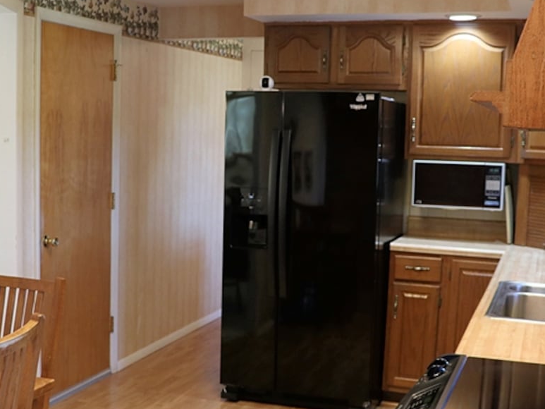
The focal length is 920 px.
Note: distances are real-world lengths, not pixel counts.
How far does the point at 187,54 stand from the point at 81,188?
5.61ft

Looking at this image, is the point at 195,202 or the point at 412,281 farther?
the point at 195,202

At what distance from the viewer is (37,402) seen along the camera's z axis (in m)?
2.75

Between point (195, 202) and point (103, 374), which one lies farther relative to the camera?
point (195, 202)

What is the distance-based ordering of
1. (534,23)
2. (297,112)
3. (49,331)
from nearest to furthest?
(534,23) < (49,331) < (297,112)

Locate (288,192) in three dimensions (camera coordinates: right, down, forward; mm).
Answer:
(79, -60, 4845)

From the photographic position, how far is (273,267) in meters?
4.92

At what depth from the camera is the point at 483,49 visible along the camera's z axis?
5.08 meters

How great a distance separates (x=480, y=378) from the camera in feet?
7.94

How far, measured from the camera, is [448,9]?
473 cm

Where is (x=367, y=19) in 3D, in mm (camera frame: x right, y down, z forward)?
(505, -991, 5031)

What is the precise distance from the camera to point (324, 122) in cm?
476

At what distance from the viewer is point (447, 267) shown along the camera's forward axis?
4.91 meters

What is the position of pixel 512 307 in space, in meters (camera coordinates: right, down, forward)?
(0.93, 0.40, 3.65)

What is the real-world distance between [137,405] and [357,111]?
193cm

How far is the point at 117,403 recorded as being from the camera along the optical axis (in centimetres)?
488

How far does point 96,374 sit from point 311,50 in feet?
7.32

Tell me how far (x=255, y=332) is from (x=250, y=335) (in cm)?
3

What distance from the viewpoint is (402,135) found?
5.23m

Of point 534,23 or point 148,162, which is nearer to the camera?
point 534,23

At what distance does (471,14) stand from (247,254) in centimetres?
168

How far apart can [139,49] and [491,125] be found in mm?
2101

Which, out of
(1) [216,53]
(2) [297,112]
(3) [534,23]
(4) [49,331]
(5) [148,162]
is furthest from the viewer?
(1) [216,53]
